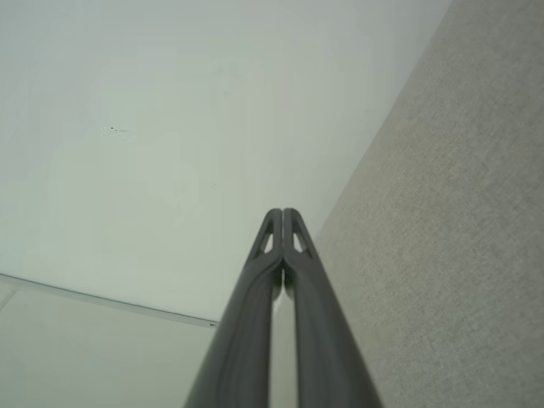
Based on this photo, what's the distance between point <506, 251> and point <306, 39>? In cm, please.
around 50.6 cm

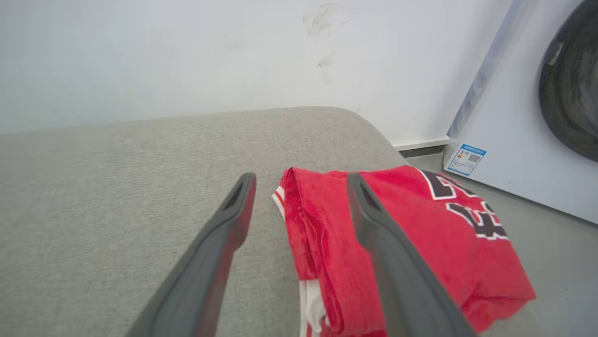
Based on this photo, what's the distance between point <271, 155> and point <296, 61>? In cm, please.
around 34.9 cm

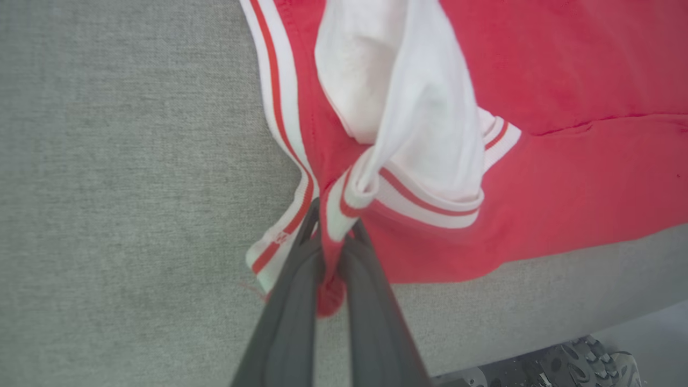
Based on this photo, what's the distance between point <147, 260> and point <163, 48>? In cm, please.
around 10.4 cm

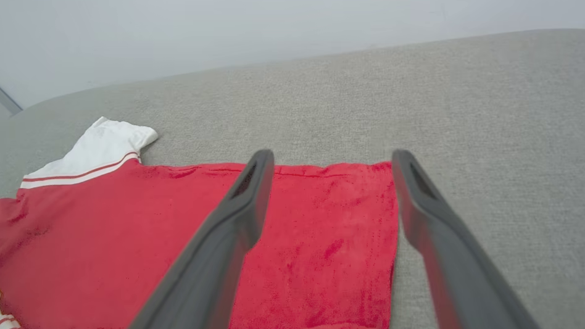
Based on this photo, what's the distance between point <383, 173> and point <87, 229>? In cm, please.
around 28.4 cm

